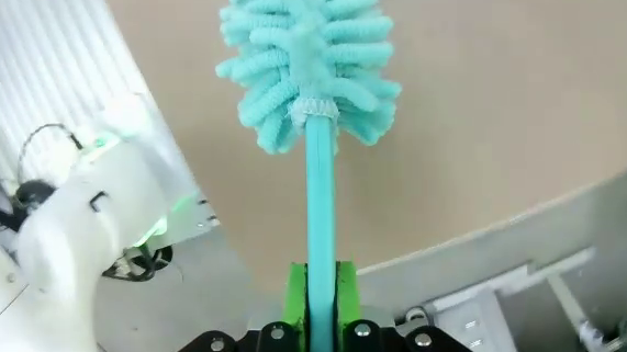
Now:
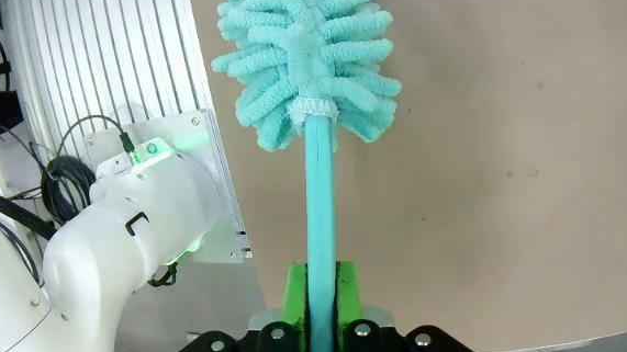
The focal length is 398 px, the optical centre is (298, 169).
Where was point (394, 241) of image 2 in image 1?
hidden
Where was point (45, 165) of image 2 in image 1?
[12, 195]
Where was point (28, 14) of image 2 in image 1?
out of view
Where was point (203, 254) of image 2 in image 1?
[172, 234]
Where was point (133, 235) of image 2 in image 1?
[97, 211]
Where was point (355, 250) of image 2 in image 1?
[297, 161]
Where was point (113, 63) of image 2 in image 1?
[51, 78]
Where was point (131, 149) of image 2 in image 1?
[81, 147]
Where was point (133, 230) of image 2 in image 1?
[96, 207]
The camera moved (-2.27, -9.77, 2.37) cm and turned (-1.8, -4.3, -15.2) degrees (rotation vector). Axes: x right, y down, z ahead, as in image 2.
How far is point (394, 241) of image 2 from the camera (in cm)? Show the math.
Same point in image 1: hidden, so can't triangulate
Depth by eye ≈ 37.0 cm
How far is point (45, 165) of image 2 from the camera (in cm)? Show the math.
Same point in image 1: (12, 195)
Lens distortion: too large to triangulate
Depth by eye ≈ 65.5 cm
